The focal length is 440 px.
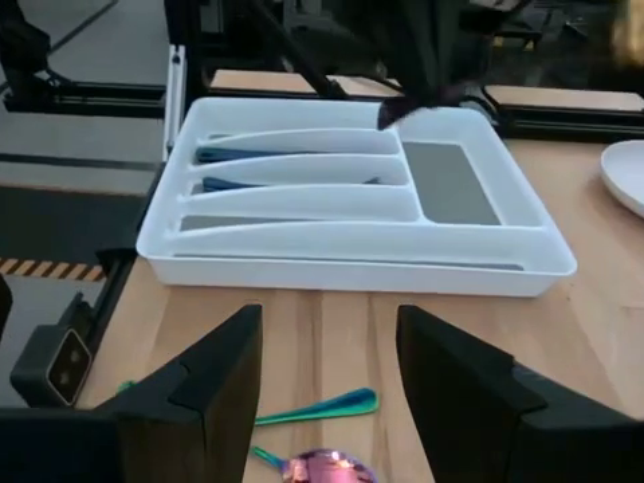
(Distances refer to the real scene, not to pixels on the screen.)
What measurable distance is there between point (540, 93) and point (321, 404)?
675mm

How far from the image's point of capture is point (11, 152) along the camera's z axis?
1969 mm

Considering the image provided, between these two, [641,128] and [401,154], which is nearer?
[401,154]

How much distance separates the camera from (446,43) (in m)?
0.230

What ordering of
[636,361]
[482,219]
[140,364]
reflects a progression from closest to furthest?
[140,364]
[636,361]
[482,219]

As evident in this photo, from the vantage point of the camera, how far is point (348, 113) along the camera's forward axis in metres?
0.568

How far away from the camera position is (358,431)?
314mm

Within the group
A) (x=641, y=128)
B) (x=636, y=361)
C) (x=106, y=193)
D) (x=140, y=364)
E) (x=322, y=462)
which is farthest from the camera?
(x=106, y=193)

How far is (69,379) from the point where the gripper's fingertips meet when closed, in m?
0.270

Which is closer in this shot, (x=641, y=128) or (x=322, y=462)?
(x=322, y=462)

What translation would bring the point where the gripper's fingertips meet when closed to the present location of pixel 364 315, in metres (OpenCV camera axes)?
(0.035, 0.047, 0.281)

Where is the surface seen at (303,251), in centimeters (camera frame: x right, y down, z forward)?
(-1.8, 1.0, 42.2)

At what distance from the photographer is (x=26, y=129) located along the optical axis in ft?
6.991

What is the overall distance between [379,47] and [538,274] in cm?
25.6

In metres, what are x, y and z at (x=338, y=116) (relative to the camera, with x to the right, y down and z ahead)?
(0.021, -0.162, 0.566)

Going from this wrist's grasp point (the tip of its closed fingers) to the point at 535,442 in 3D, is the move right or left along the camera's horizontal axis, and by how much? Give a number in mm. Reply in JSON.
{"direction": "right", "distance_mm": 26}

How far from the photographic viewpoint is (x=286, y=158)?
49.8cm

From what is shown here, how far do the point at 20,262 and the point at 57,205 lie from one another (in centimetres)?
32.5

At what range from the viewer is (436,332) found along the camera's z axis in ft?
0.294

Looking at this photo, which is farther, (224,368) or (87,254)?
(87,254)

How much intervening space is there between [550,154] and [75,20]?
3808mm

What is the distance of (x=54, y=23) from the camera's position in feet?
10.462

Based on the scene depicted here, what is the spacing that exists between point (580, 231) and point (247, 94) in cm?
47.6

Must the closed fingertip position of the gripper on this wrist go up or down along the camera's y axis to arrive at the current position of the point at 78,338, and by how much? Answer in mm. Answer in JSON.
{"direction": "down", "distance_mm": 53}

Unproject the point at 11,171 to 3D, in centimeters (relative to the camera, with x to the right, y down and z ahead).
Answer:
(-141.1, -32.1, 185.6)

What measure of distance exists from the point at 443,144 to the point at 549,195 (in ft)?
0.486

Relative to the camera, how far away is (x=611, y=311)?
41.9 centimetres
